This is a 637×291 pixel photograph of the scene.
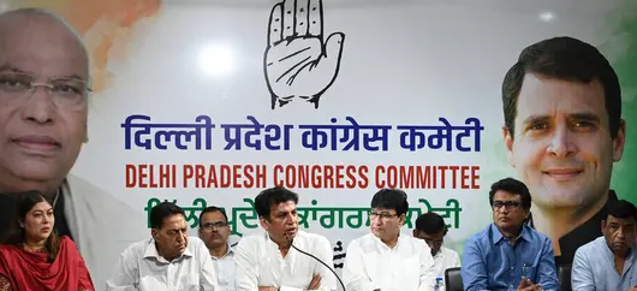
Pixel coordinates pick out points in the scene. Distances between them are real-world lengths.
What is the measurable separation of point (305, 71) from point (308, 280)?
1.46 m

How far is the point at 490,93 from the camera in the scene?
7.39 metres

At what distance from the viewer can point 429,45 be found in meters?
7.35

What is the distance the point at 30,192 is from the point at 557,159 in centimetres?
351

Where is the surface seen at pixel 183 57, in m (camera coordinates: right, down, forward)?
(-0.89, -0.58, 7.12)

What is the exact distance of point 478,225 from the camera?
7.35 meters

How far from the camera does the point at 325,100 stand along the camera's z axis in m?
7.21

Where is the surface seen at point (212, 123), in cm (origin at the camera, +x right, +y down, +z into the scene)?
(-70, -15, 713)

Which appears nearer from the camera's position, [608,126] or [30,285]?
[30,285]

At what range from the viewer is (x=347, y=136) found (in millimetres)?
7234

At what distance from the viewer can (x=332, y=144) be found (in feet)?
23.7

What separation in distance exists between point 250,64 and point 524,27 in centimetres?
191

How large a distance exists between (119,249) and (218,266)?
654mm

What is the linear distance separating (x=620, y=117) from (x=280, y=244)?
103 inches

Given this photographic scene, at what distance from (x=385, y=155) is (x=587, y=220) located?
4.91ft

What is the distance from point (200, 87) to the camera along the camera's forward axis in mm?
7131

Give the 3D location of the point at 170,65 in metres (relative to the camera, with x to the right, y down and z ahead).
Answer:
(-0.98, -0.53, 7.10)

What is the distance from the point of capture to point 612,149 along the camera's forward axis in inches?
296

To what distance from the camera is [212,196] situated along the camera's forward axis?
7.14m
